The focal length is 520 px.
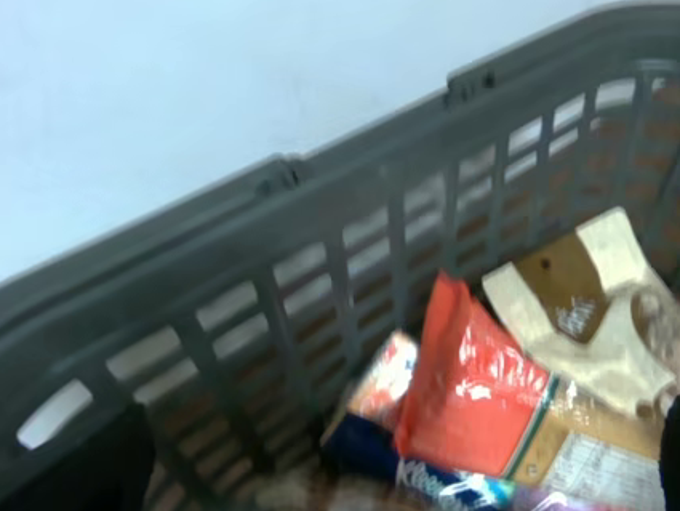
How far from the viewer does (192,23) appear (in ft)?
0.97

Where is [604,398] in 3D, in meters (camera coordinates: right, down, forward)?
(0.138, 0.075, 0.263)

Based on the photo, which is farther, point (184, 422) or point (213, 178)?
point (213, 178)

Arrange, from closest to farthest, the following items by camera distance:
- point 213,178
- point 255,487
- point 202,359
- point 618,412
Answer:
point 202,359 → point 618,412 → point 255,487 → point 213,178

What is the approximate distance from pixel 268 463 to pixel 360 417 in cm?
5.9

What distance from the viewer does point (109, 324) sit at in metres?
0.19

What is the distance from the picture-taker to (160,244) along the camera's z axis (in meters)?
0.19

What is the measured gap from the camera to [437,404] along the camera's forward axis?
25.2cm

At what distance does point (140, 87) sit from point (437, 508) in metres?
0.27

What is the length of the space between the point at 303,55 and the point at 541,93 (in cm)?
16.2

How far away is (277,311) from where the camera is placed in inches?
9.37

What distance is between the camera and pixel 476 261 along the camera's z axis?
313mm

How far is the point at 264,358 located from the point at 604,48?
0.781 feet

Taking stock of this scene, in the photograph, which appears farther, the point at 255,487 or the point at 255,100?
the point at 255,100

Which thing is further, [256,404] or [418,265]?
[418,265]

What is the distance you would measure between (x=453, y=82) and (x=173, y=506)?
247 millimetres

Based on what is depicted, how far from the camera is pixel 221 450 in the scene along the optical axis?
262 mm

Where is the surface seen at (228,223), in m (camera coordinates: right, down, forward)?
(-0.042, -0.012, 0.201)

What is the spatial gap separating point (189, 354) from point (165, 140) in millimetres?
160

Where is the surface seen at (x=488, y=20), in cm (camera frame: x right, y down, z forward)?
(12.7, -20.0, 43.1)

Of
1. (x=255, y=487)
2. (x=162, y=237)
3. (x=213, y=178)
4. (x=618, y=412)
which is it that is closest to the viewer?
(x=162, y=237)

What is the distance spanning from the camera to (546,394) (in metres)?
0.24

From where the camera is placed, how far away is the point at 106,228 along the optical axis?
0.34 metres
